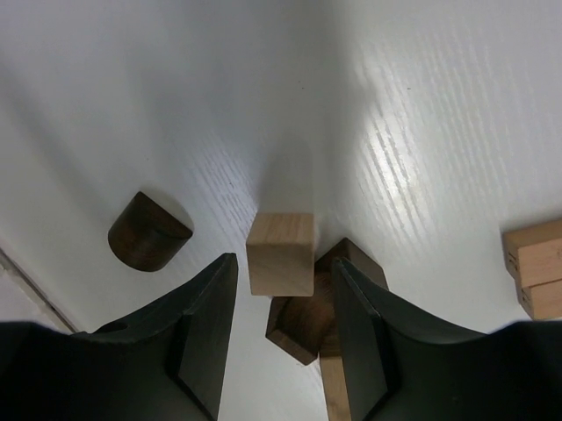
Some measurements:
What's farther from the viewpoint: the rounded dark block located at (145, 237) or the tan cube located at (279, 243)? The rounded dark block
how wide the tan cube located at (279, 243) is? 27 mm
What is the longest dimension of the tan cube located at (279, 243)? 40 mm
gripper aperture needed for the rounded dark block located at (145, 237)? 33 mm
